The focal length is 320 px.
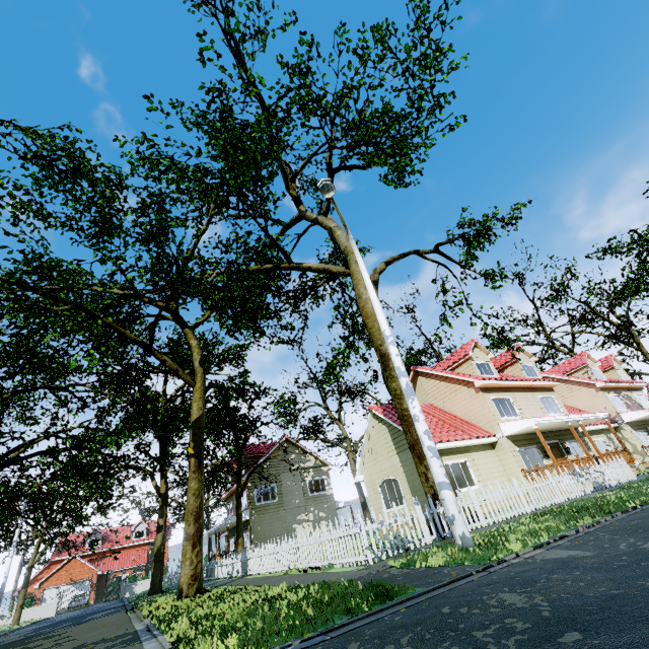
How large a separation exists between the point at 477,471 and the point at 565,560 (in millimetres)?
14443

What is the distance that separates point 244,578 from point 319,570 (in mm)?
6935

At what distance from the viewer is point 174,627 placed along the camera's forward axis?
18.5ft

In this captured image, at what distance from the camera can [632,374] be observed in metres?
34.1

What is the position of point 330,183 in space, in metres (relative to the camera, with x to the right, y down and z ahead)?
(0.15, -3.76, 8.63)

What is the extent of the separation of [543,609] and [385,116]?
22.1 m

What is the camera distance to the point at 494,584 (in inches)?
144

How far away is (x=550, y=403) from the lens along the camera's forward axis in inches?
864

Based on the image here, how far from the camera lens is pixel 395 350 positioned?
27.0 feet

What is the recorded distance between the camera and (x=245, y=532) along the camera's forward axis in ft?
89.2

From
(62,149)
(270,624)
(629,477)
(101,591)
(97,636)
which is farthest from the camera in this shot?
(101,591)

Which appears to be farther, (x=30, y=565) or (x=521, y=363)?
(x=30, y=565)

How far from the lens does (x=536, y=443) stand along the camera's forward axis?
1870cm

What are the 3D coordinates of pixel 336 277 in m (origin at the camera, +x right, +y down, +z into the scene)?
(0.74, -2.98, 20.50)

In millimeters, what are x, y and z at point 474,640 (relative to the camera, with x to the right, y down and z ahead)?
(1061, 2242, 2303)

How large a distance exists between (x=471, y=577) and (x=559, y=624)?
2.49 m

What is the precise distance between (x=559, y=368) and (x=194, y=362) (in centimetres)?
3166

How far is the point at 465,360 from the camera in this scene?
68.4 feet

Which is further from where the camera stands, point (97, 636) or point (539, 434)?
point (539, 434)

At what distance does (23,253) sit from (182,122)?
54.1ft

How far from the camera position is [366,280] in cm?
957

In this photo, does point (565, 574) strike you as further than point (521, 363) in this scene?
No

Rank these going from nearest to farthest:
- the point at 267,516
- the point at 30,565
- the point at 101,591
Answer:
1. the point at 267,516
2. the point at 30,565
3. the point at 101,591
